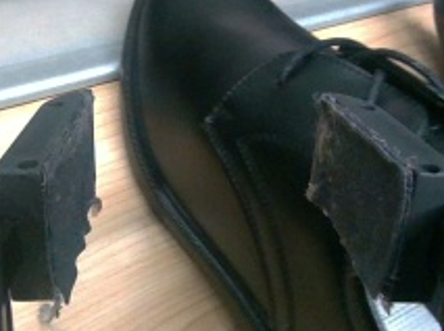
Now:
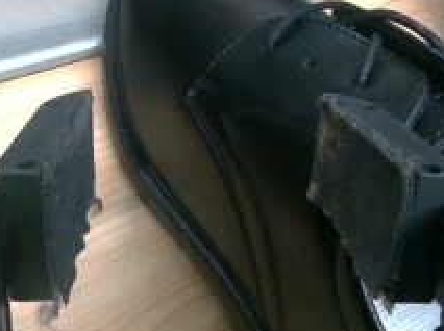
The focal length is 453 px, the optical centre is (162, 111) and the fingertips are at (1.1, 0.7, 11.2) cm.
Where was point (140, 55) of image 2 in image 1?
[158, 82]
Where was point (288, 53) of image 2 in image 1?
[299, 85]
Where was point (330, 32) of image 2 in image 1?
[337, 67]
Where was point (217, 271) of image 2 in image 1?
[230, 286]
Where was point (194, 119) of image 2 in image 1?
[212, 145]
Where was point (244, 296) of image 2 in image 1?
[256, 310]
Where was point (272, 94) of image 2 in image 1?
[285, 122]
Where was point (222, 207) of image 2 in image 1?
[237, 226]
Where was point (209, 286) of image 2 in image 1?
[222, 300]
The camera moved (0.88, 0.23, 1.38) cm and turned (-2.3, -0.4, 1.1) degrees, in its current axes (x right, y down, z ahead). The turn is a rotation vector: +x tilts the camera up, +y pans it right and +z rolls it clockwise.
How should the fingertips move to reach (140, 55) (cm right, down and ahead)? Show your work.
Match in image 1: (158, 82)
Lens distortion: small
Corrected for the turn = (158, 82) rotated by (2.3, 0.4, -1.1) degrees = (160, 64)
Parallax in x = 160 - 140 = 20 px
Pixels from centre = 160 - 162 = -2 px
Depth = (focal length * move right - pixels from centre * move ahead) / parallax = (453 * 0.88 - (-2) * 1.38) / 20 = (398.64 - (-2.76)) / 20 = 401.4 / 20 = 20.1 cm
Right of the camera = (x - centre x) * depth / focal length = (140 - 162) * 20.1 / 453 = -1.0 cm
Down from the camera = (y - centre y) * depth / focal length = (55 - 111) * 20.1 / 453 = -2.5 cm
From the fingertips = (right, down, depth) - fingertips = (-1.0, -2.5, 20.1) - (1.1, 0.7, 11.2) = (-2.1, -3.2, 8.9) cm
Between the fingers? no
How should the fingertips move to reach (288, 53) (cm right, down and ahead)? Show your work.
Match in image 1: (299, 85)
Lens distortion: small
Corrected for the turn = (299, 85) rotated by (2.3, 0.4, -1.1) degrees = (302, 64)
Parallax in x = 302 - 288 = 14 px
Pixels from centre = 302 - 162 = 140 px
Depth = (focal length * move right - pixels from centre * move ahead) / parallax = (453 * 0.88 - 140 * 1.38) / 14 = (398.64 - 193.2) / 14 = 205.44 / 14 = 14.7 cm
Right of the camera = (x - centre x) * depth / focal length = (288 - 162) * 14.7 / 453 = 4.1 cm
Down from the camera = (y - centre y) * depth / focal length = (53 - 111) * 14.7 / 453 = -1.9 cm
From the fingertips = (right, down, depth) - fingertips = (4.1, -1.9, 14.7) - (1.1, 0.7, 11.2) = (3.0, -2.6, 3.5) cm
Between the fingers? no
